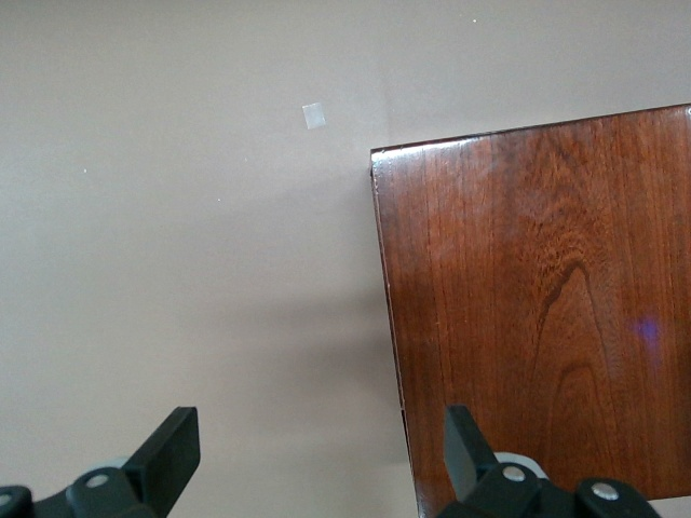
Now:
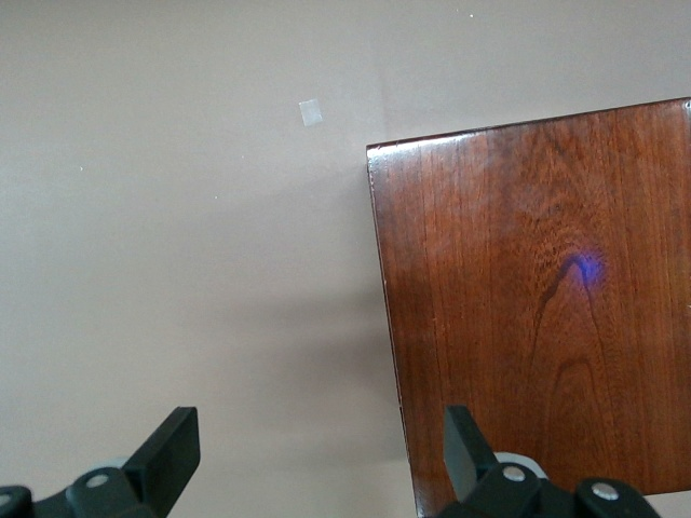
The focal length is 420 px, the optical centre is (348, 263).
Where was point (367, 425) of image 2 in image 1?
[369, 428]
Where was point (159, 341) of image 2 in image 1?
[161, 343]
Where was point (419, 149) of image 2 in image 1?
[423, 153]
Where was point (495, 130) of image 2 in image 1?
[498, 134]
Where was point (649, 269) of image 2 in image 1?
[652, 274]
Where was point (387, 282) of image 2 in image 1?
[390, 285]
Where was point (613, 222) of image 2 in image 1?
[616, 227]
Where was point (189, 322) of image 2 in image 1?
[191, 323]
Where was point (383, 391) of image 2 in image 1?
[385, 394]
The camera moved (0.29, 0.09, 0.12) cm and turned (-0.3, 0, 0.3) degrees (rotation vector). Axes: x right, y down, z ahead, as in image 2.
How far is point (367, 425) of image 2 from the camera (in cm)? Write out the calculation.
In image 1: (369, 428)
Lens distortion: small
With the camera's turn undone = (369, 428) rotated by (0.3, 0, -0.3) degrees = (370, 425)
Parallax in x = 370 - 367 = 3 px, too small to triangulate
Estimated depth ≈ 59.9 cm
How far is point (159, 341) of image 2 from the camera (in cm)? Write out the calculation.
In image 1: (161, 343)
Lens distortion: small
With the camera's turn undone = (161, 343) rotated by (0.3, 0, -0.3) degrees = (162, 342)
Parallax in x = 162 - 159 = 3 px, too small to triangulate
Estimated depth ≈ 59.0 cm
